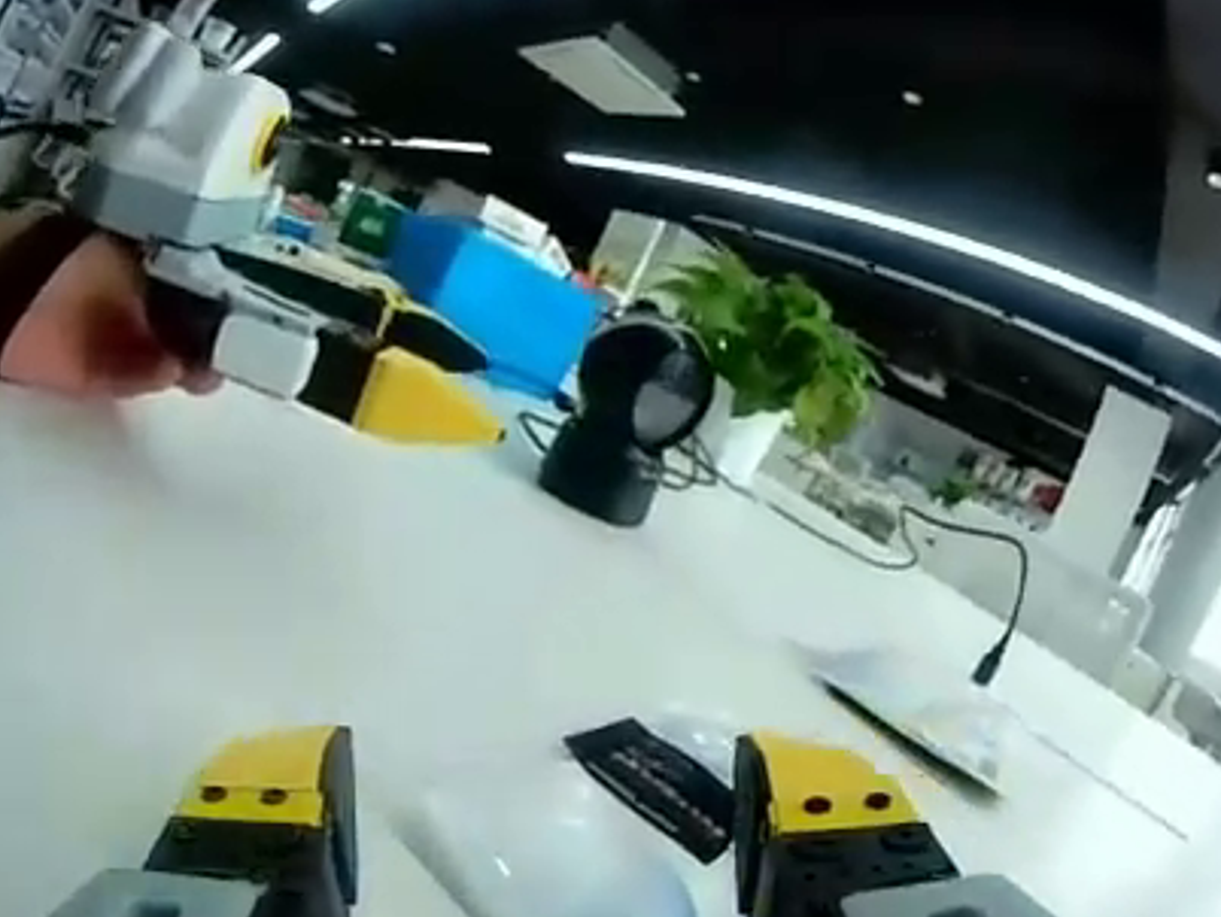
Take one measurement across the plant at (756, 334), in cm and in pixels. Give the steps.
Real size ~ 33.8 cm
Edge pixels: (687, 265), (853, 430)
Apparent size = sqrt((853 - 687)**2 + (430 - 265)**2) = 234 px
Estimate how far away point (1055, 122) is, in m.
2.096
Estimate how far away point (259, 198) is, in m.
0.222
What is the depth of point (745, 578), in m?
0.441
